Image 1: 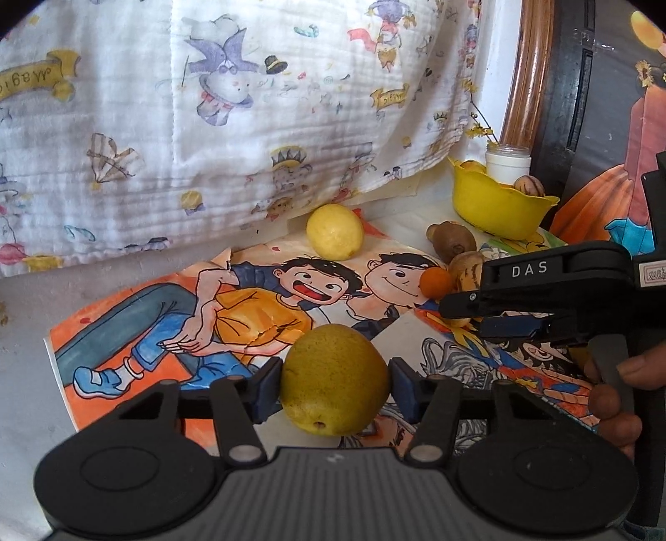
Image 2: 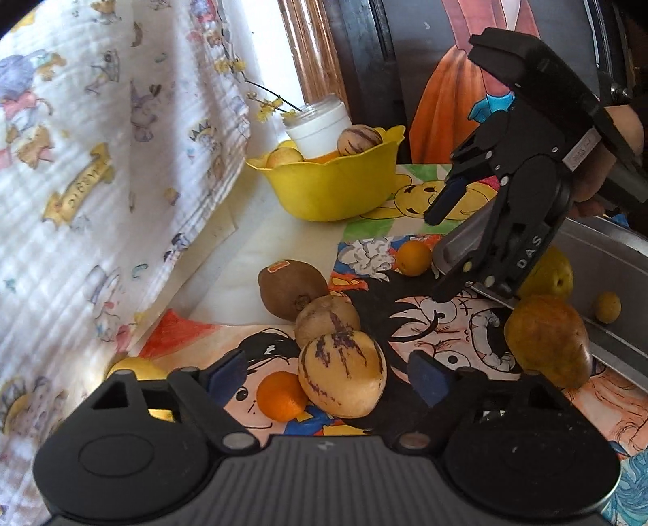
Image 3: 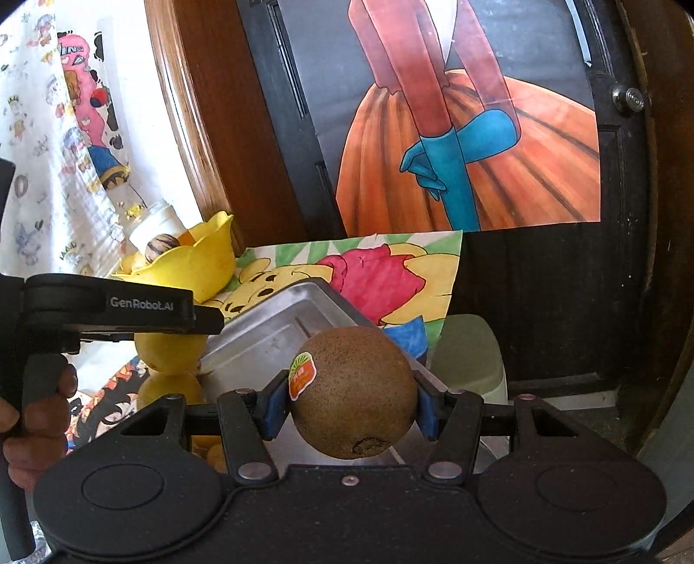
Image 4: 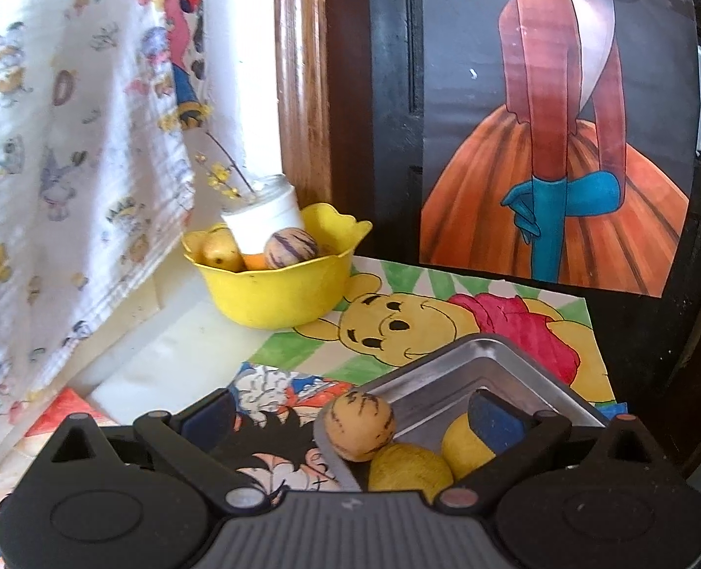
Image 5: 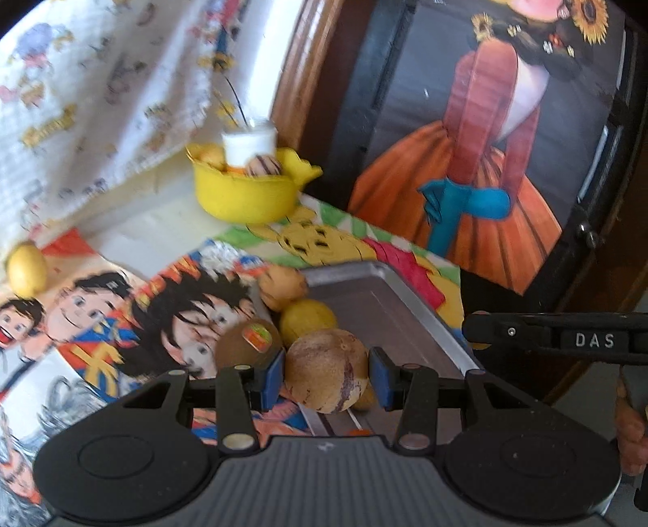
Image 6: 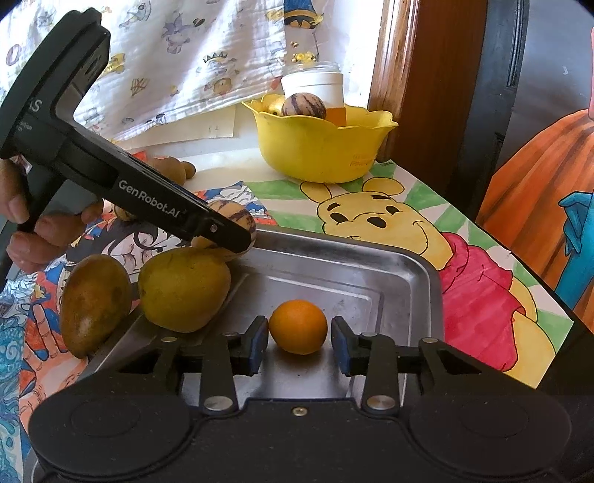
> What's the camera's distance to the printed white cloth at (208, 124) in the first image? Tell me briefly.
16.0 cm, roughly.
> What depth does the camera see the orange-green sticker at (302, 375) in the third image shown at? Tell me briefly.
Close to 11.7 cm.
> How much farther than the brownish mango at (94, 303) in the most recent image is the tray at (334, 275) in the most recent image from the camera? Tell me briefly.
Something like 8.5 cm.
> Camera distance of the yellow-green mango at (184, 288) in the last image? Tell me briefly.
About 14.9 cm from the camera.
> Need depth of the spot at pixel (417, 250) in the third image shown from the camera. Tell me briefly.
Close to 40.7 cm.
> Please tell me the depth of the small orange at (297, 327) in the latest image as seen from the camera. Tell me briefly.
I'd estimate 14.1 cm.
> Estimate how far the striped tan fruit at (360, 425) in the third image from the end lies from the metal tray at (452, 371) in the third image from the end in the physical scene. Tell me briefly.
Straight line: 12.8 cm.
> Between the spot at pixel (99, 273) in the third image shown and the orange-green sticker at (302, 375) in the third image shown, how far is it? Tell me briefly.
Looks like 49.3 cm.
